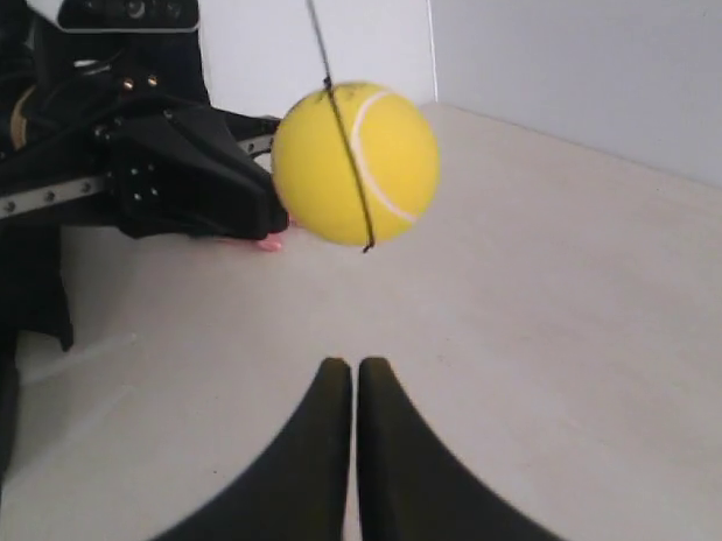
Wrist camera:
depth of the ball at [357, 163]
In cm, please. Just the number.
15.0
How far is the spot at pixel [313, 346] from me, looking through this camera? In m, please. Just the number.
0.477
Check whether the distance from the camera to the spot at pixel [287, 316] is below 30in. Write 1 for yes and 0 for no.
1
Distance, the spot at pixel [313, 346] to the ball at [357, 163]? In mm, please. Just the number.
341
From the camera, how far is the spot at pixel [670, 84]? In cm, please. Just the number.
60.3
